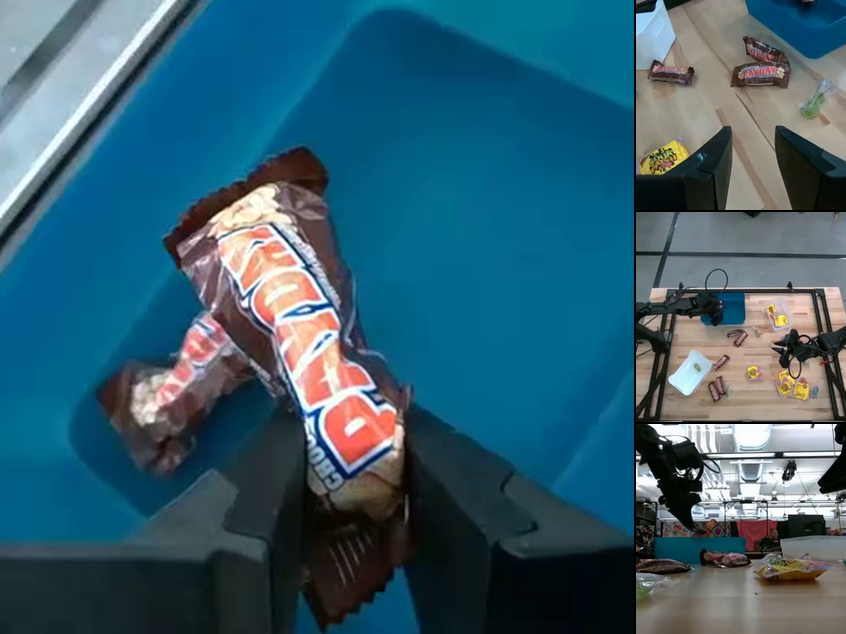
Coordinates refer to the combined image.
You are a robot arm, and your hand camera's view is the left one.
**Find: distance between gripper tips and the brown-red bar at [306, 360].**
Roughly 0.9 in

